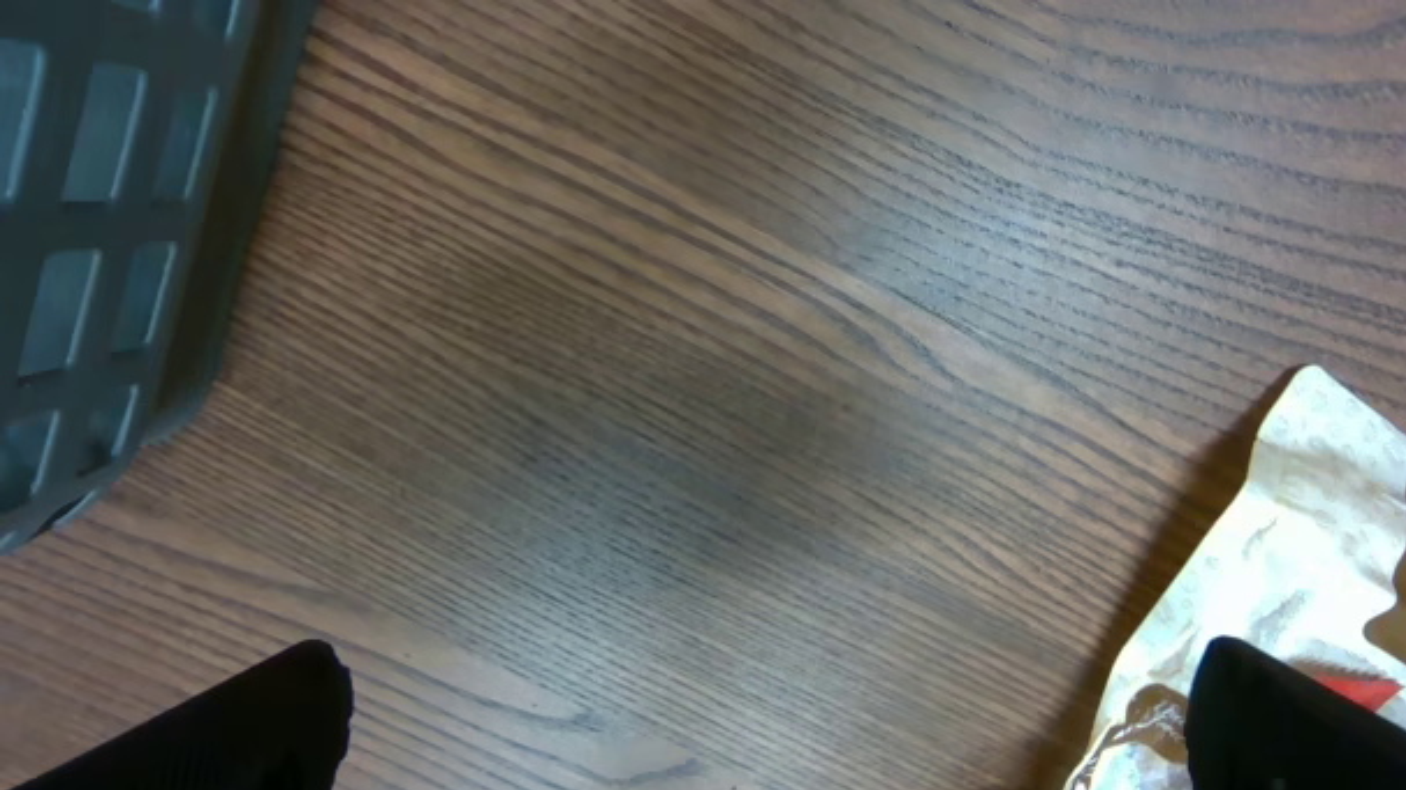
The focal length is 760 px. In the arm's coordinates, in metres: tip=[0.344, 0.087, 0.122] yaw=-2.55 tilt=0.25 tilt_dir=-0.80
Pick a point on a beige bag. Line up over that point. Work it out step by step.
Beige bag: at (1330, 571)
Where the gripper would land: (762, 446)
Gap right in the image: about 0.145 m
Gap up in the image: about -0.024 m
Image right, in the arm's axes = (cos(yaw), sin(yaw)) = (cos(-2.55), sin(-2.55)) = (-0.830, -0.558)
Image up, in the arm's axes = (-sin(yaw), cos(yaw)) = (0.558, -0.830)
Move = gap right * image right + gap up * image up = 0.145 * (-0.830, -0.558) + (-0.024) * (0.558, -0.830) = (-0.134, -0.061) m
New position = tip + move = (0.344, 0.087) + (-0.134, -0.061) = (0.210, 0.026) m
Distance to move = sqrt((-0.134)^2 + (-0.061)^2) = 0.147 m
Lined up to begin with (within 0.02 m)? 0.147 >= 0.02, so no
